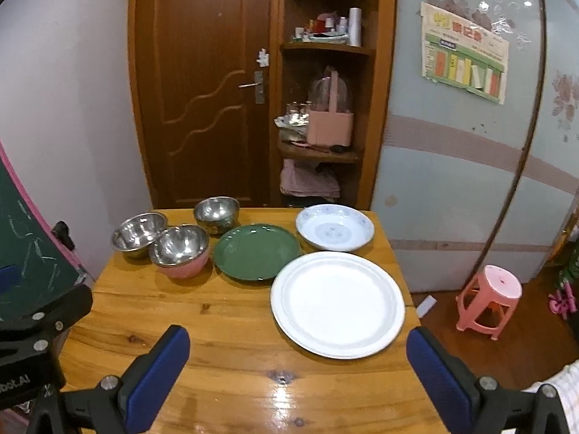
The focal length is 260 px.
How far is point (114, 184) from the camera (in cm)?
114.7
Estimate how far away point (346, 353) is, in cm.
35.1
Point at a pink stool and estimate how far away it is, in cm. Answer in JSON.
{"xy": [495, 288], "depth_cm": 95.2}
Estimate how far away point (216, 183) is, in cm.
157.1
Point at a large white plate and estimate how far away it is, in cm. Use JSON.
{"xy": [338, 305], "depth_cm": 43.8}
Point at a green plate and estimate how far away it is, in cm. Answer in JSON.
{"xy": [253, 252], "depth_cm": 53.3}
